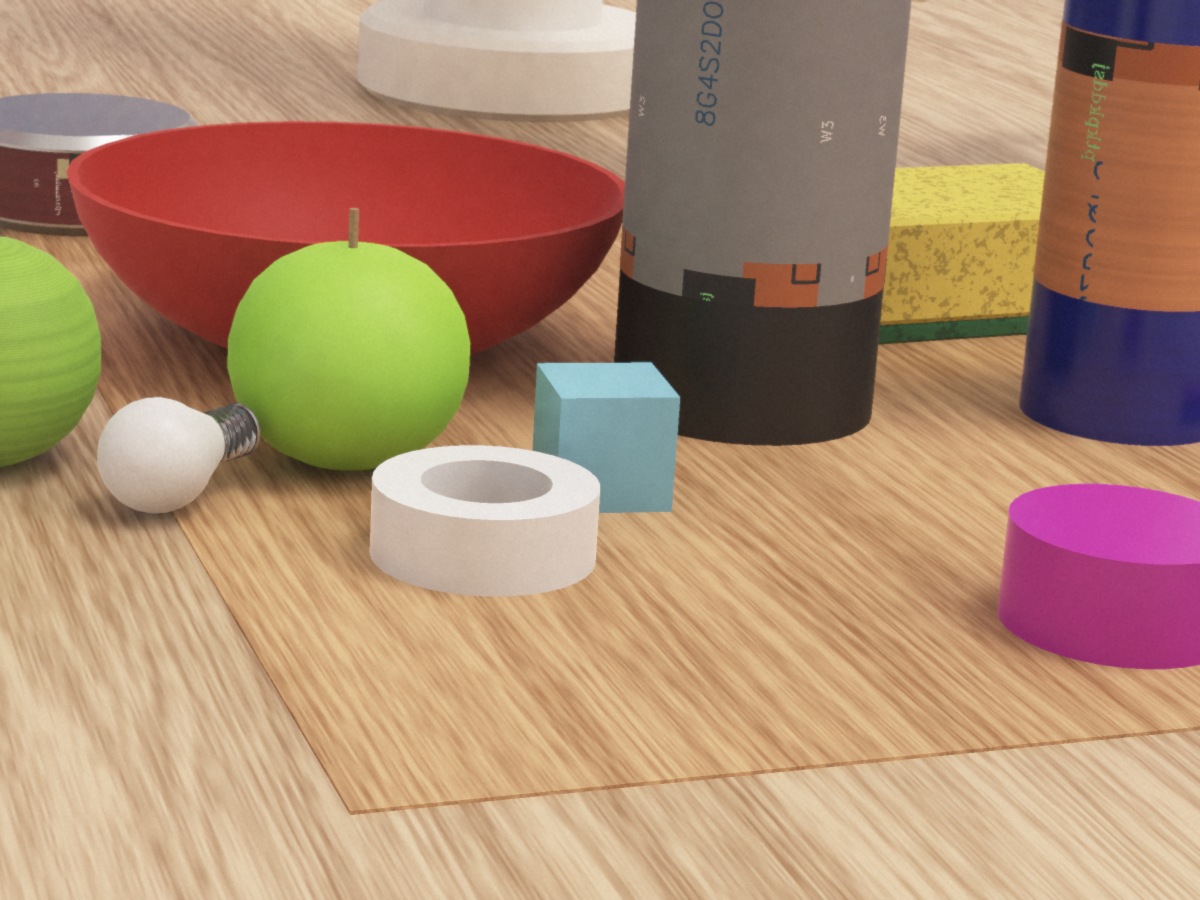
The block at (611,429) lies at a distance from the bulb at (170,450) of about 0.111 m.
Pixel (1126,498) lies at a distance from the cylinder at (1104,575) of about 0.045 m.
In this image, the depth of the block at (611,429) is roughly 0.685 m.
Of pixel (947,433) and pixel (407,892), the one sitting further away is pixel (947,433).
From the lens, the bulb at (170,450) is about 0.656 m away.
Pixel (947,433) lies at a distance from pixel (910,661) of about 0.177 m.
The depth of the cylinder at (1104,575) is 0.608 m.
